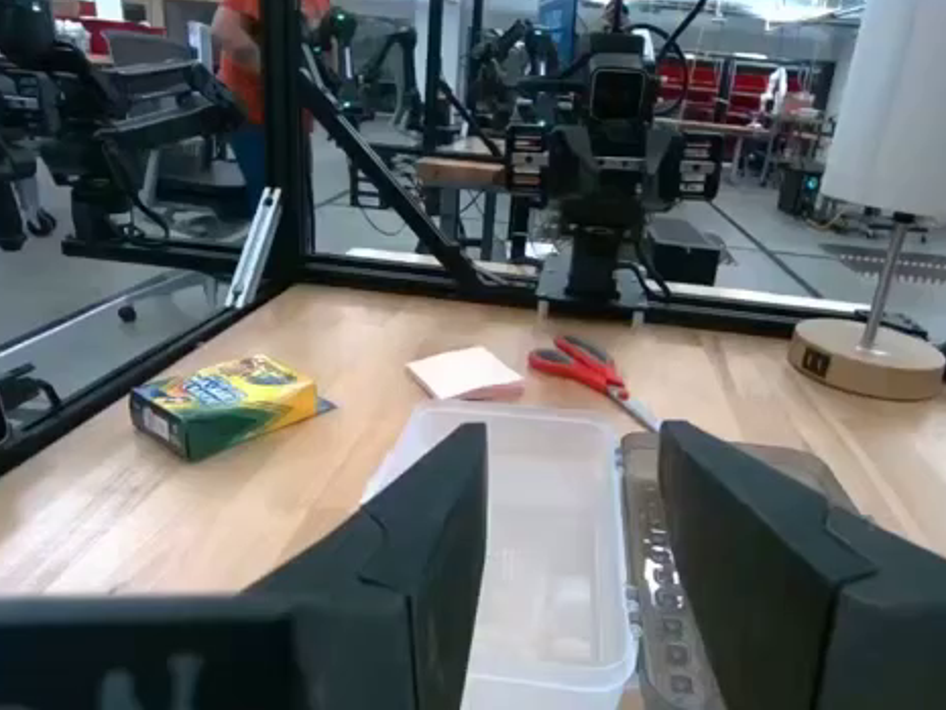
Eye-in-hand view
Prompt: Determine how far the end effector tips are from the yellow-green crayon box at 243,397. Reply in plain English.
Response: Distance from the fingertips to the yellow-green crayon box at 243,397: 15.4 in.

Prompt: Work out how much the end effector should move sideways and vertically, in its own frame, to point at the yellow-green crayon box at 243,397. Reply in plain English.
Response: You'd move 7.9 in to the left and 5.3 in down.

